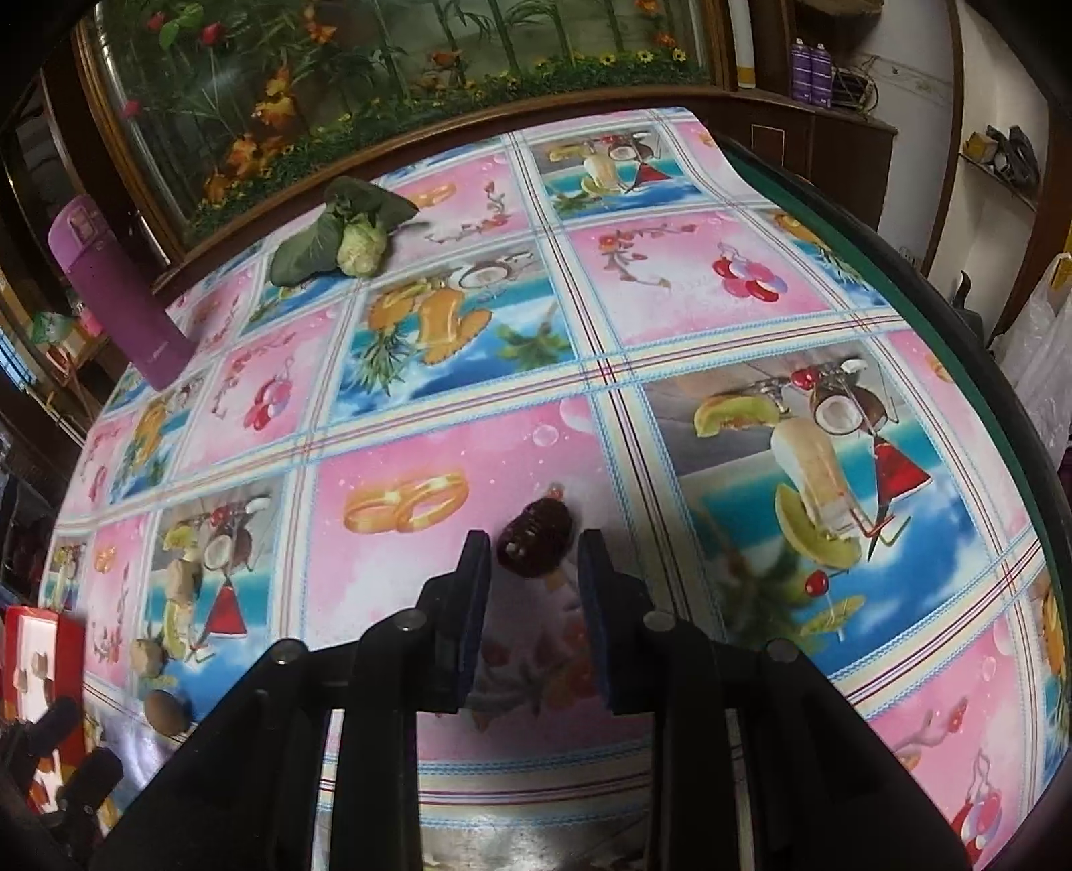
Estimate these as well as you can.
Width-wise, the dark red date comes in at 28 millimeters.
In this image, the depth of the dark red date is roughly 128 millimeters.
